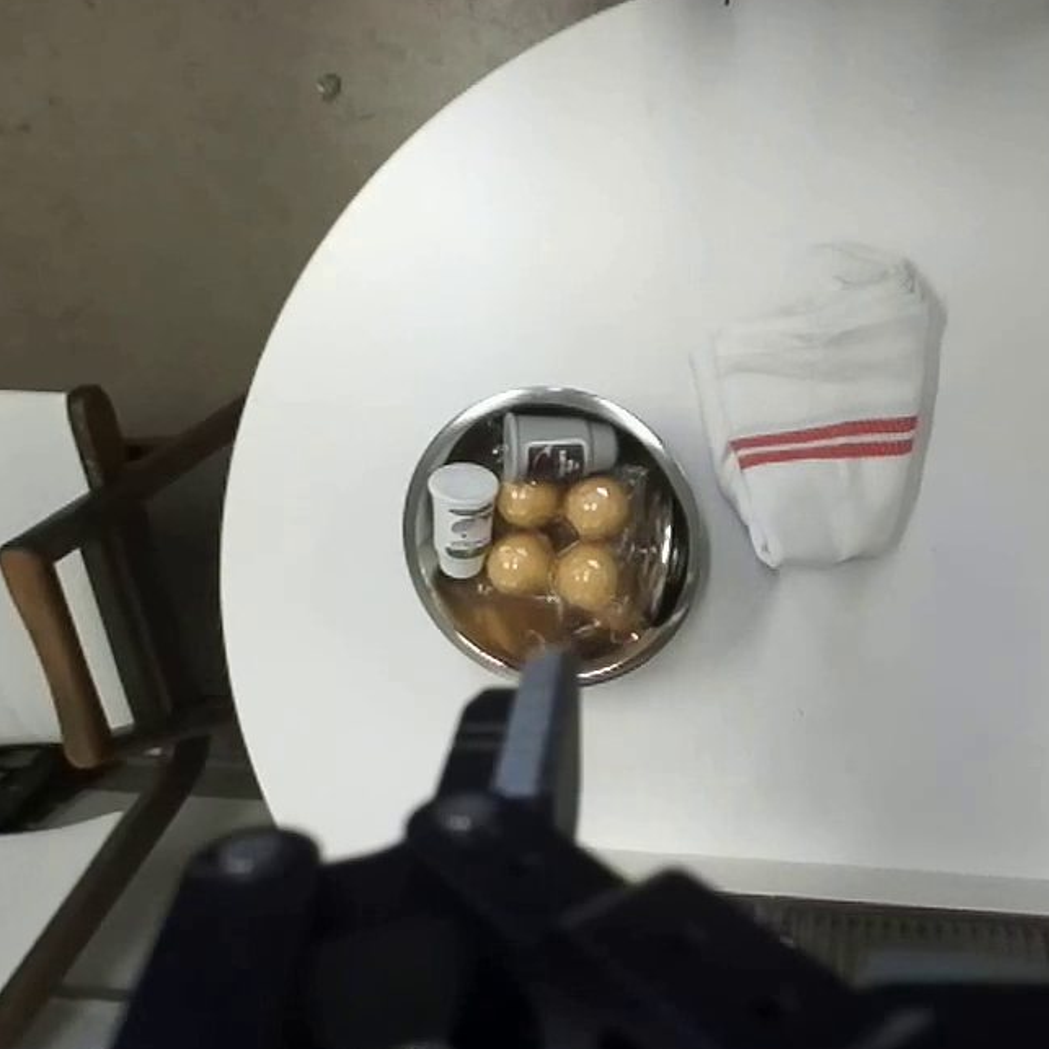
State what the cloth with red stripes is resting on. The cloth with red stripes is resting on the white table.
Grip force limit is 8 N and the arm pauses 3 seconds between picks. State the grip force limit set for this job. The grip force limit is 8 N.
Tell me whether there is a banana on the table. No, there is no banana on the table.
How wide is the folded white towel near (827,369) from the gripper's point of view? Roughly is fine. 16 cm
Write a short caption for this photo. Gripper above a white table with a filled metal bowl
